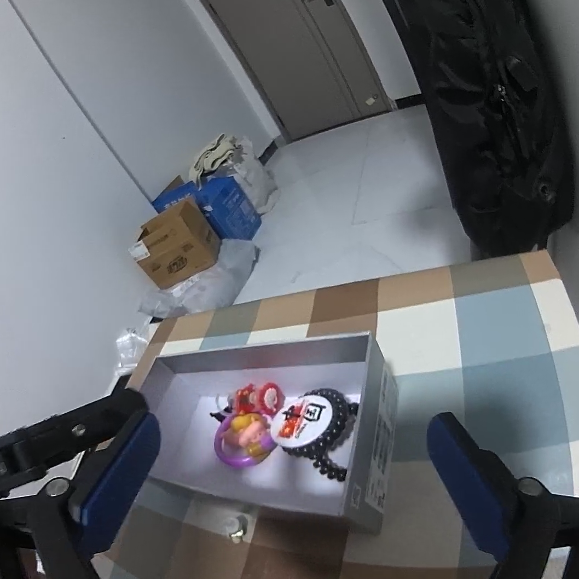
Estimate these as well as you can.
Prompt: Gust hitting the black bag located at x=485, y=80 on its centre-facing side: would it move right or left in the photo?
Response: Right.

Prompt: Would the test x < width / 2 evaluate to true for the black bag located at x=485, y=80?
Response: No.

